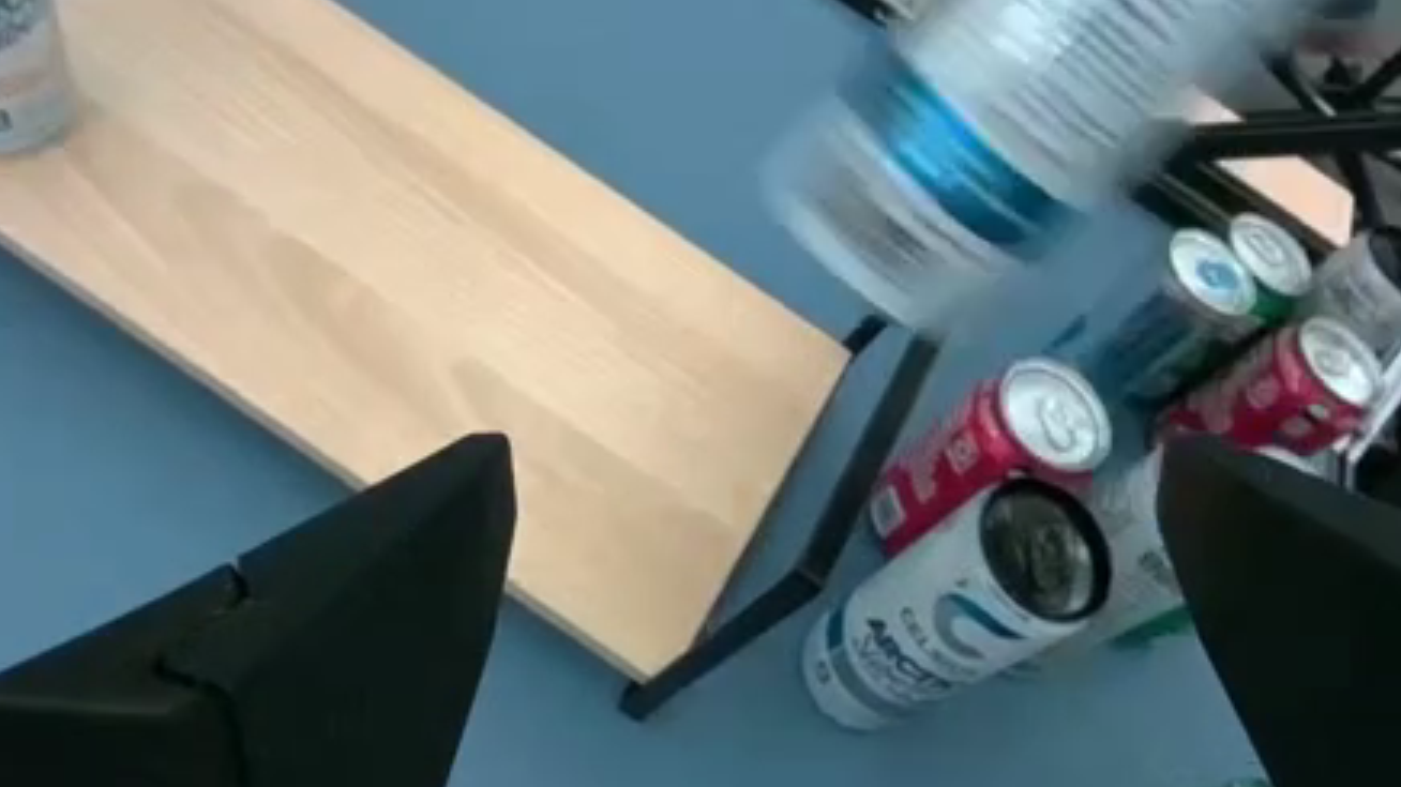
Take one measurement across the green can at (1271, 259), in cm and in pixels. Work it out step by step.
Real span: about 6.1 cm
Edge pixels: (1256, 216), (1291, 312)
Span in the image = sqrt((1291 - 1256)^2 + (312 - 216)^2) = 102 px
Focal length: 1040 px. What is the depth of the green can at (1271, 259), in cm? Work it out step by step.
Distance from the camera = focal length * real span / span in the image = 1040 * 6.1 / 102 = 62.2 cm
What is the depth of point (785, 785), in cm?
44.9
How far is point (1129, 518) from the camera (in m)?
0.420
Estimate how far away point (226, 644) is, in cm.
6.3
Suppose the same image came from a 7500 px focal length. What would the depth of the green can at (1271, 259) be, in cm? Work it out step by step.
Distance from the camera = focal length * real span / span in the image = 7500 * 6.1 / 102 = 448.5 cm
